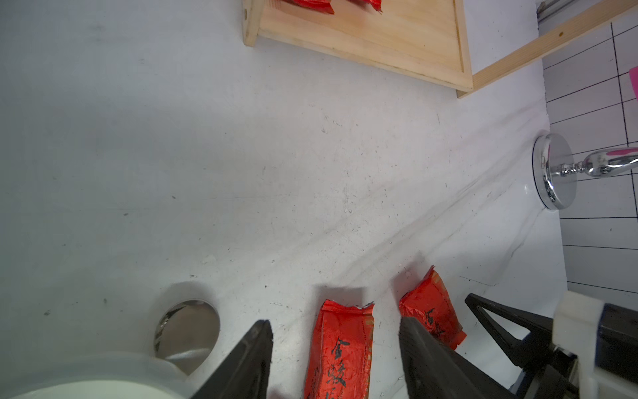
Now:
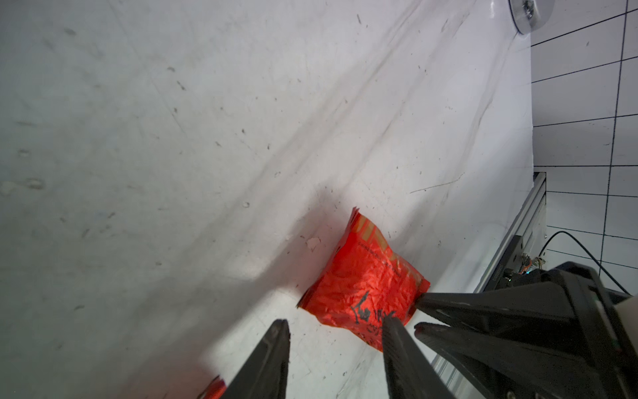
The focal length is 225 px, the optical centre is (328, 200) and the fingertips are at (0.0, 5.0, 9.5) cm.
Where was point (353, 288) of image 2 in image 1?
[426, 300]
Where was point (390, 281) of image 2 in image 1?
[445, 310]
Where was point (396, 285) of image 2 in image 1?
[448, 315]
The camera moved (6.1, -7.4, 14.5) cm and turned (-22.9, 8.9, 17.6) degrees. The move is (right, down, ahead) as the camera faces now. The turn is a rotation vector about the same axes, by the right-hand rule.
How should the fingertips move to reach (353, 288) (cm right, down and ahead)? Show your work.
Same point in image 1: (426, 300)
Lens distortion: small
Without the rotation = (426, 300) rotated by (22.9, -8.9, -17.6) degrees = (392, 178)
Shift in y = 178 - 288 = -110 px
Pixels from centre = 178 - 200 = -22 px
Depth = (focal length · move down - pixels from centre · move ahead) / shift = (225 · (-7.4) - (-22) · 14.5) / (-110) = (-1665 - (-319)) / (-110) = -1346 / (-110) = 12.2 cm
Right of the camera ≈ 1.3 cm
Down from the camera ≈ 4.5 cm
Offset = (right, down, depth) - fingertips = (1.3, 4.5, 12.2) - (0.0, 5.0, 9.5) = (1.3, -0.5, 2.7) cm
Between the fingers? no
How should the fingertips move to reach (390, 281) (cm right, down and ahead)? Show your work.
Same point in image 1: (445, 310)
Lens distortion: small
Without the rotation = (445, 310) rotated by (22.9, -8.9, -17.6) degrees = (408, 181)
Shift in y = 181 - 281 = -100 px
Pixels from centre = 181 - 200 = -19 px
Depth = (focal length · move down - pixels from centre · move ahead) / shift = (225 · (-7.4) - (-19) · 14.5) / (-100) = (-1665 - (-275.5)) / (-100) = -1389.5 / (-100) = 13.9 cm
Right of the camera ≈ 3.8 cm
Down from the camera ≈ 4.7 cm
Offset = (right, down, depth) - fingertips = (3.8, 4.7, 13.9) - (0.0, 5.0, 9.5) = (3.8, -0.3, 4.4) cm
Between the fingers? no
